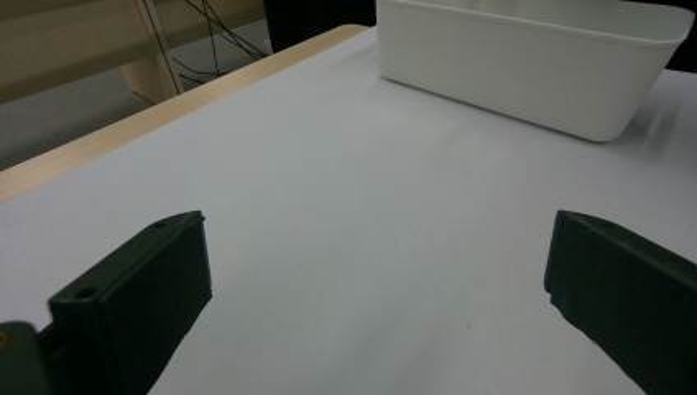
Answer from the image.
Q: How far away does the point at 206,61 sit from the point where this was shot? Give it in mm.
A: 1912 mm
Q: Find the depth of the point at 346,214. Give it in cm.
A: 27.3 cm
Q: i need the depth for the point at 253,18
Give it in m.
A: 1.621 m
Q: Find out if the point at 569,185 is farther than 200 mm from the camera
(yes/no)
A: Yes
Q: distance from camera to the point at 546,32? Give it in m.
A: 0.295 m
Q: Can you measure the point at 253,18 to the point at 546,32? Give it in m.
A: 1.601 m
